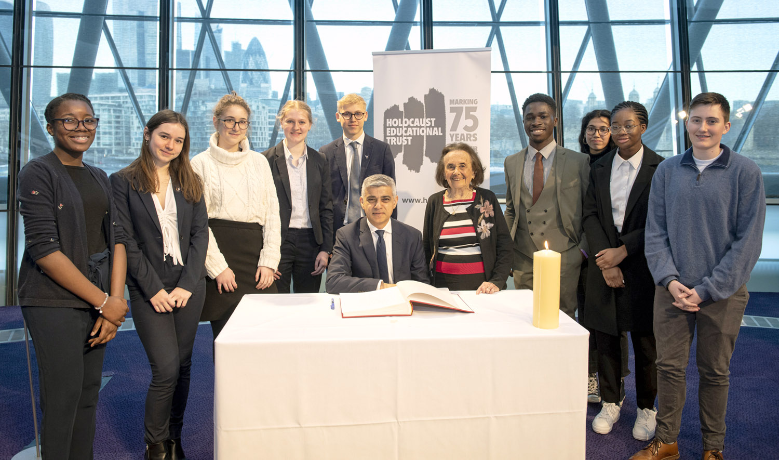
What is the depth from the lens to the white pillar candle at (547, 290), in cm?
146.9
